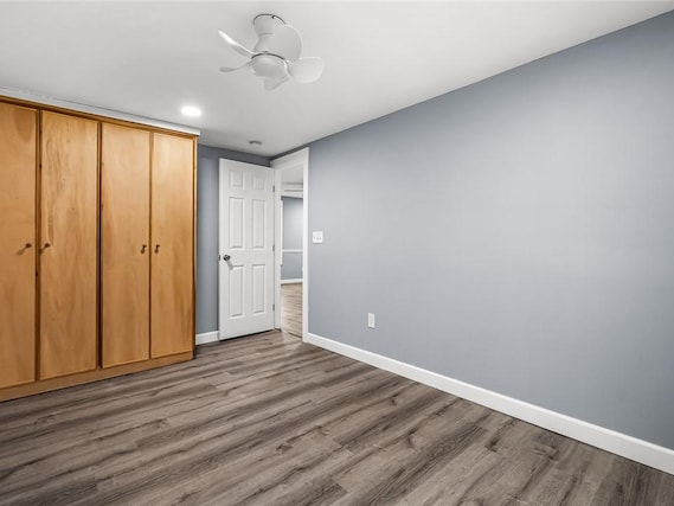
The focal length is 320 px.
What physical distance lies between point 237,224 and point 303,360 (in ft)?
6.26

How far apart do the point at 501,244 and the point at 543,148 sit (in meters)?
0.67

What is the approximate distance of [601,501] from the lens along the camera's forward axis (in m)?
1.47

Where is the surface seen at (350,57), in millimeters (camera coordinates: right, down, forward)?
(87, -1271, 2105)

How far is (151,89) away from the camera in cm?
255

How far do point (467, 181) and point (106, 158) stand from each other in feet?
10.2

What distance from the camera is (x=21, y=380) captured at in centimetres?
255

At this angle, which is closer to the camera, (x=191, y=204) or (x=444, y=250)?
(x=444, y=250)

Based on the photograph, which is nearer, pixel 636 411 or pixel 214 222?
pixel 636 411

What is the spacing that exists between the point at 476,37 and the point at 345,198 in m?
1.91

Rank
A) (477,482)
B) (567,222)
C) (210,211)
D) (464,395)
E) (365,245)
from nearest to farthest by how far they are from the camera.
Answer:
1. (477,482)
2. (567,222)
3. (464,395)
4. (365,245)
5. (210,211)

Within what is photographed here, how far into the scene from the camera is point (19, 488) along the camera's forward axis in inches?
62.4

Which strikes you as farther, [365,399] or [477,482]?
[365,399]

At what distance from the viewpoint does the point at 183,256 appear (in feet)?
11.0

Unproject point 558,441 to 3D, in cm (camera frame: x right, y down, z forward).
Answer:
(133, 113, 193)

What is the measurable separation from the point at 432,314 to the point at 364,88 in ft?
6.27

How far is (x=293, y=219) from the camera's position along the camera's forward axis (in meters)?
9.42

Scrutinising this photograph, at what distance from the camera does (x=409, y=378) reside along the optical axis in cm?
287

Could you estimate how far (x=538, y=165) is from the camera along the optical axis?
2.11 meters

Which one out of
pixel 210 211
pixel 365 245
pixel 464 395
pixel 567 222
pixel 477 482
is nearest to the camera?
pixel 477 482

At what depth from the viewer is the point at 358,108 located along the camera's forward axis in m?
2.92

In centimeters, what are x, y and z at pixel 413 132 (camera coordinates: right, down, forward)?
(68, -107, 285)

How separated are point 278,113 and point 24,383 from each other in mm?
3023
